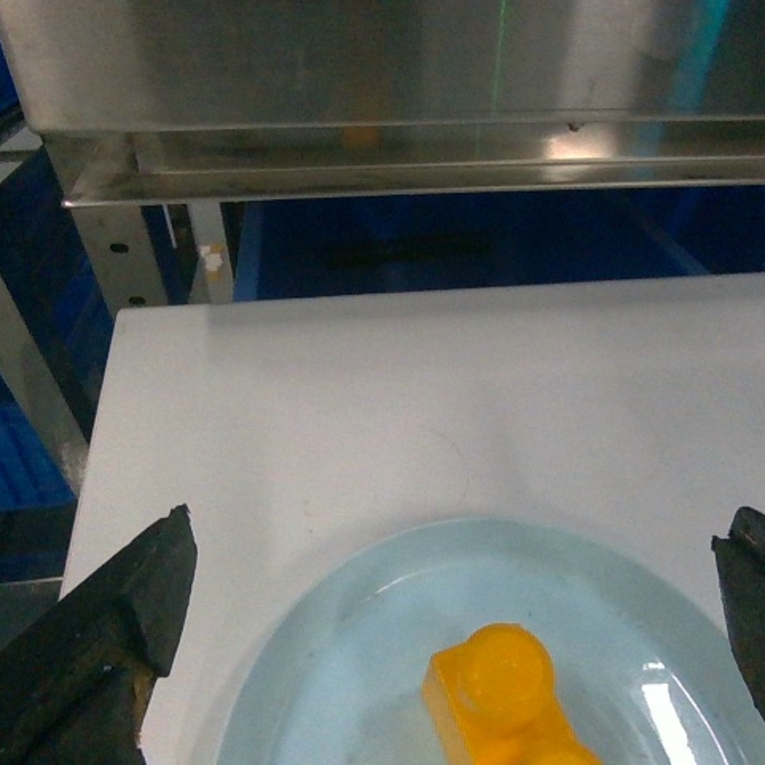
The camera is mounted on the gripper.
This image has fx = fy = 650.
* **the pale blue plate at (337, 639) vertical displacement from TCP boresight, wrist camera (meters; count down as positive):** +0.117
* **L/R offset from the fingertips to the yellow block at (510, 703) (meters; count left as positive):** -0.020
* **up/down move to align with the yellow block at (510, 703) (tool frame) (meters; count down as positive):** +0.080
